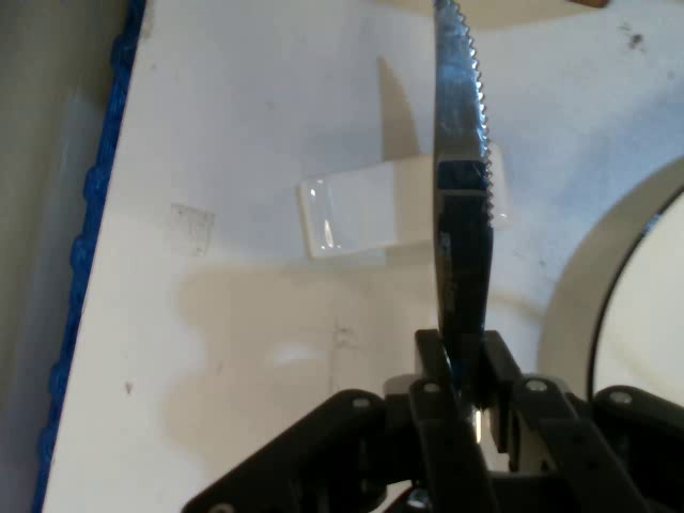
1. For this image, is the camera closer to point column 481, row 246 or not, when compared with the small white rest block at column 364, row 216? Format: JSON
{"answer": true}
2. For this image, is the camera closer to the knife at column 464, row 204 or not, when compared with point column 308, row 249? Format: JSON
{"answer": true}
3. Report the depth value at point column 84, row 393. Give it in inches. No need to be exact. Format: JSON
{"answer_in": 11}
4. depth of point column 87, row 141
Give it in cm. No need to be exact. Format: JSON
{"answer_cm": 55}
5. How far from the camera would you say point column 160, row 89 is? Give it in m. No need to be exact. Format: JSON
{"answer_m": 0.26}
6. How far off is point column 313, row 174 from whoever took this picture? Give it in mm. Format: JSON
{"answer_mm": 256}
